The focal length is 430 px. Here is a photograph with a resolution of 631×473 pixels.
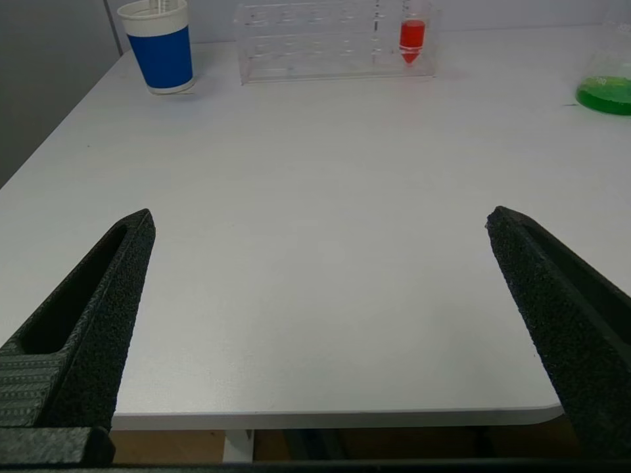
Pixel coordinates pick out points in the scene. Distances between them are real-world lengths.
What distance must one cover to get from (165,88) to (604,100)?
0.492 meters

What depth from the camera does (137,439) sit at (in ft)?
0.882

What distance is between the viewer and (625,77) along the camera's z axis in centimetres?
44.9

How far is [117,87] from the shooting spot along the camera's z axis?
548 mm

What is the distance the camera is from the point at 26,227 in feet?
1.118

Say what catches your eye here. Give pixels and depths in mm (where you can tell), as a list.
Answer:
- blue-and-white paper cup (160, 46): 477 mm
- beaker (622, 79)

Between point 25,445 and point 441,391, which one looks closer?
point 25,445

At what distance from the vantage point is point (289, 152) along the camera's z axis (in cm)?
41.6

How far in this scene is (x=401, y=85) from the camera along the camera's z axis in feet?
1.709

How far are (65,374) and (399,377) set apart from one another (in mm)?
198

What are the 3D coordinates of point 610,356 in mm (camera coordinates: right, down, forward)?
(51, 21, 77)

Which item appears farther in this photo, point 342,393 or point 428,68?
point 428,68

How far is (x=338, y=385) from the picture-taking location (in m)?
0.235

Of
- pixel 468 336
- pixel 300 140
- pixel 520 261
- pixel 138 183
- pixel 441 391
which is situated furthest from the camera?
pixel 300 140

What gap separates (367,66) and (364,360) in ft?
1.375

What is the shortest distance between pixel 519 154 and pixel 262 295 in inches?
11.05

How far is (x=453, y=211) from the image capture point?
34.4 centimetres

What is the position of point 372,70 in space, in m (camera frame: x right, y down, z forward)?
(0.072, -0.213, 0.545)
